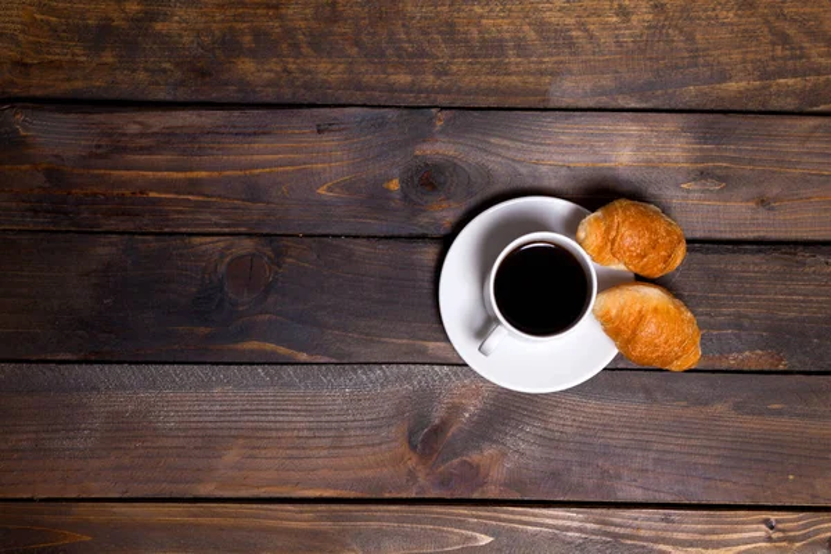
Question: Does the croissant near [650, 326] fit in 2 cm of space side to side?
Answer: No

Question: Guess the length of the croissant near [650, 326]. (in centimeters) Leave out the unit.
Answer: 8.8

Question: Roughly how long would you say the golden brown croissant near [633, 238] is? (in centimeters) Leave out the unit.
Answer: 8.2

Question: Teleop here, how wide is the white saucer near [477, 320] so I can set the jaws? (in centimeters) Leave out the unit.
Answer: 14.8

Question: Grasp planning: width of the golden brown croissant near [633, 238]? (in centimeters) Leave out the unit.
Answer: 5.0

Question: Check whether the width of the white coffee cup near [497, 315] is under 4 cm.
Answer: No

Question: How much distance separates the camera from the golden brown croissant near [633, 238]? (in centimeters) Leave out the unit.
Answer: 85.8

